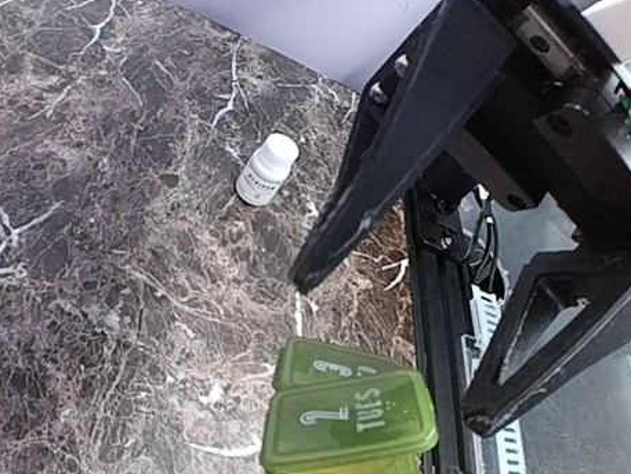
Which sits closer to the camera, the spot at column 496, row 422 or the spot at column 238, row 333, in this frame?
the spot at column 496, row 422
i need the depth for the spot at column 464, row 185
Report lengths in metres.
0.518 m
Is it the spot at column 471, row 350 or the spot at column 530, row 330 that's closer to the camera?
the spot at column 530, row 330
What depth does the camera see the spot at column 43, row 373 at in metres?
0.236 m
